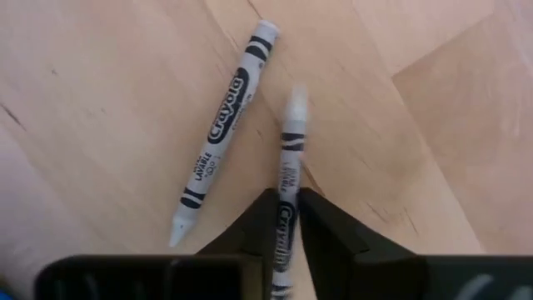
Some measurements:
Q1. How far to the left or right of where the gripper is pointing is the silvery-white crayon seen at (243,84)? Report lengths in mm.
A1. The side-to-side move that centers the gripper on the silvery-white crayon seen at (243,84) is 18 millimeters left.

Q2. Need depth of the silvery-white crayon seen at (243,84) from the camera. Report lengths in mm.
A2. From the viewpoint of this photo, the silvery-white crayon seen at (243,84) is 92 millimeters away.

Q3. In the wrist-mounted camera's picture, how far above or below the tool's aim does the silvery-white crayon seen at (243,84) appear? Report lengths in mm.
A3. Viewed through the wrist-mounted camera, the silvery-white crayon seen at (243,84) is displaced vertically from the gripper's boresight by 45 millimeters up.

